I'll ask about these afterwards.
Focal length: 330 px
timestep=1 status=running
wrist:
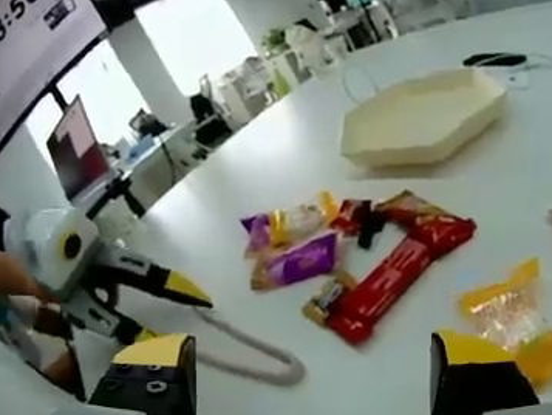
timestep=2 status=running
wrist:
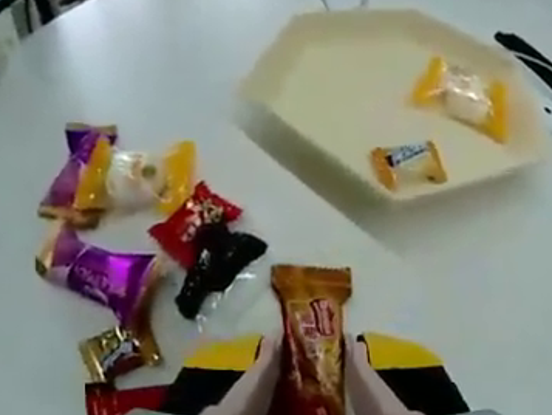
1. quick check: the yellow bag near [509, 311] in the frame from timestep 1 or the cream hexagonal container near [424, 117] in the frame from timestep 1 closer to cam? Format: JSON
{"answer": "yellow bag"}
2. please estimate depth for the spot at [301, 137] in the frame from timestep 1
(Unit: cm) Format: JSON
{"answer_cm": 57.5}
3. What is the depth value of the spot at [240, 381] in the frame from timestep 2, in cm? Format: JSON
{"answer_cm": 7.6}
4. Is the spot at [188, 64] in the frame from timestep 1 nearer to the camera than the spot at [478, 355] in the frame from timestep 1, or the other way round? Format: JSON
{"answer": "spot at [478, 355] in the frame from timestep 1"}
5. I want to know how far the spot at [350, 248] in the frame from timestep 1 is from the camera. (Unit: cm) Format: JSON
{"answer_cm": 26.1}
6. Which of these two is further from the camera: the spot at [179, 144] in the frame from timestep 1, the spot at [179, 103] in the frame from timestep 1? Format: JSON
{"answer": "spot at [179, 103] in the frame from timestep 1"}
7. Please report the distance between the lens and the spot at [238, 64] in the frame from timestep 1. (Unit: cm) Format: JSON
{"answer_cm": 441.4}
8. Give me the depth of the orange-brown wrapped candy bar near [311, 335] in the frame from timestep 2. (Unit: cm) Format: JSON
{"answer_cm": 12.9}
